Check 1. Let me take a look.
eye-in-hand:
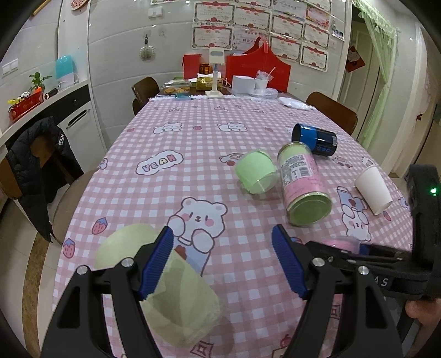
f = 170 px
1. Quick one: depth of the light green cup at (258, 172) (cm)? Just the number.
23.8
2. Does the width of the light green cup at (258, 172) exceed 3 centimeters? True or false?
True.
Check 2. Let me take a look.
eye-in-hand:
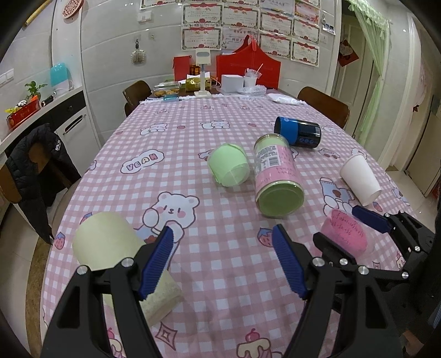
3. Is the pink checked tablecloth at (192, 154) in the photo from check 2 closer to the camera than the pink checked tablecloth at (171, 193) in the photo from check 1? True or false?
False.
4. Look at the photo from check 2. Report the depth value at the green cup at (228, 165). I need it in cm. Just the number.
24.5
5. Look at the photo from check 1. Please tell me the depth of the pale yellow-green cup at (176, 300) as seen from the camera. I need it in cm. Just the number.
9.6
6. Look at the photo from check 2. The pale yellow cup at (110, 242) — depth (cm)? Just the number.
11.8
